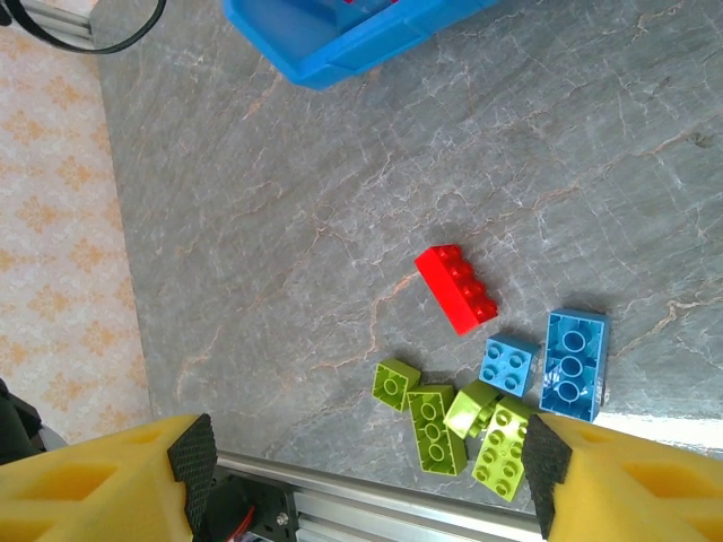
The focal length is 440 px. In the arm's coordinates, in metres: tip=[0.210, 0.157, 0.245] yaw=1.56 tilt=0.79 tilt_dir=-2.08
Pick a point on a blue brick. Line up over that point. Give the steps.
Blue brick: pixel (576, 332)
Going straight down, the gripper lands at: (619, 295)
Offset right in the image ≈ -0.018 m
Offset up in the image ≈ -0.022 m
Image right, in the arm's axes = (cos(yaw), sin(yaw)) = (cos(1.56), sin(1.56)) = (0.011, 1.000)
Image up, in the arm's axes = (-sin(yaw), cos(yaw)) = (-1.000, 0.011)
Move = offset right × image right + offset up × image up = -0.018 × (0.011, 1.000) + (-0.022) × (-1.000, 0.011) = (0.022, -0.018) m
New position = tip + move = (0.210, 0.157) + (0.022, -0.018) = (0.232, 0.139) m
Length of the move = √(0.022² + (-0.018)²) = 0.028 m
Already lined up (within 0.02 m)? 0.028 ≥ 0.02, so no
